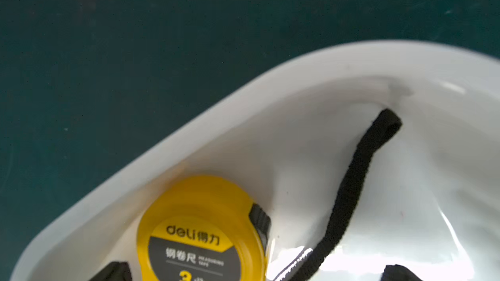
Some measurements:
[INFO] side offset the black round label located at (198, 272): 2.3 cm to the left.
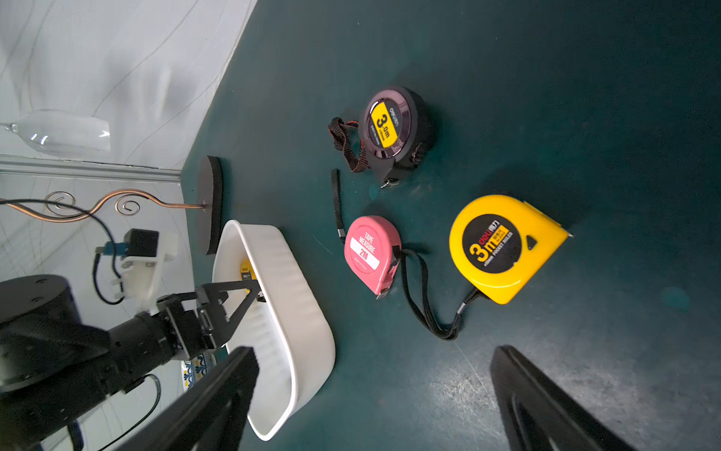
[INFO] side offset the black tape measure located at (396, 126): 2.2 cm to the right.
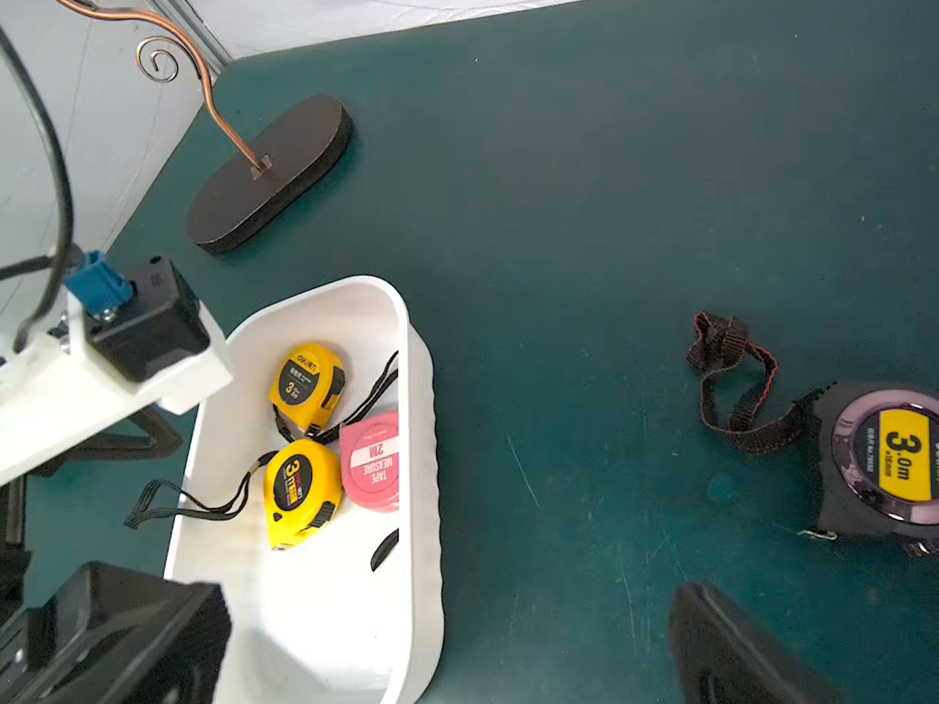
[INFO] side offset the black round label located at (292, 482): 9.9 cm to the left.
